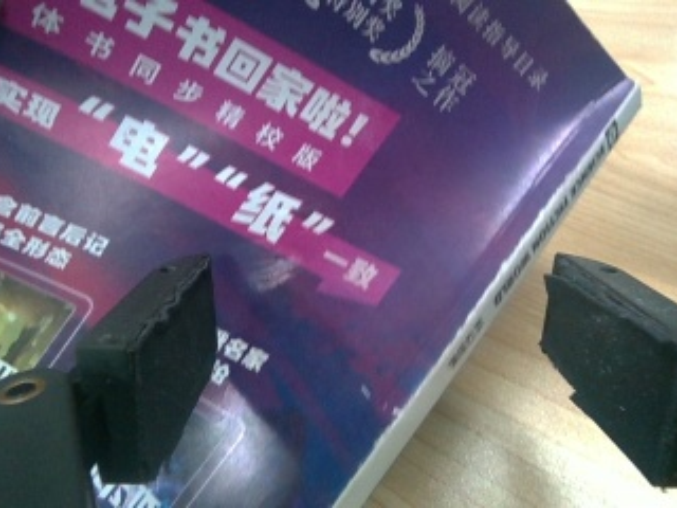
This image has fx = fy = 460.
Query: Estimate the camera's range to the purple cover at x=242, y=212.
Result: 10.9 cm
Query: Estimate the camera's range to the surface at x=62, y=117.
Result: 9.7 cm
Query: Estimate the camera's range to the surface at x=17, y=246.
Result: 10.3 cm
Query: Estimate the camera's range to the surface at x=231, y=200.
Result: 10.8 cm
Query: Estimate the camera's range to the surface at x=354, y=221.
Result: 11.3 cm
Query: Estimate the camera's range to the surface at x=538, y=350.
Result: 14.2 cm
